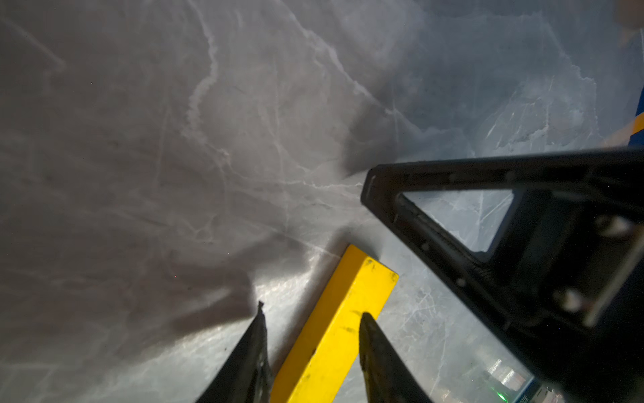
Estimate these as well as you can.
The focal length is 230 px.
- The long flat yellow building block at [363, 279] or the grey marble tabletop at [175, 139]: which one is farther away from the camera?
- the long flat yellow building block
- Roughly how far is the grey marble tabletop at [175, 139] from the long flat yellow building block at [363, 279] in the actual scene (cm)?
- 9.5cm
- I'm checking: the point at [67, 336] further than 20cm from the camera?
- no
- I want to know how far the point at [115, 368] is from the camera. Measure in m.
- 0.081m
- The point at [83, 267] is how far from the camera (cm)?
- 7.1cm
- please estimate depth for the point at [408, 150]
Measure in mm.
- 126mm
